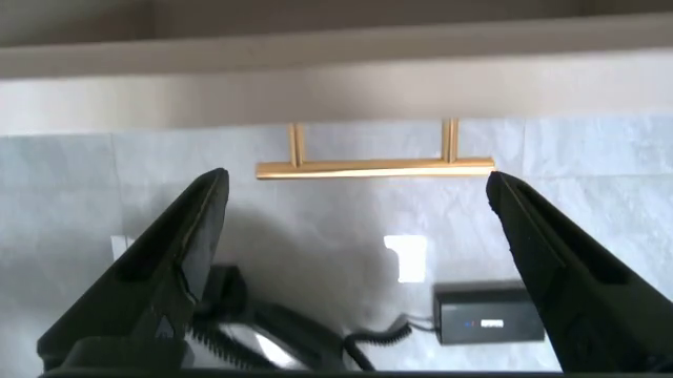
The distance between the lens and the point at (23,213) is 29.9 inches.
In this image, the depth of the point at (96,207) is roughly 29.1 inches.
The depth of the point at (24,236) is 29.9 inches.
The estimated distance from the point at (23,213) to the point at (96,207) is 6.9 inches.
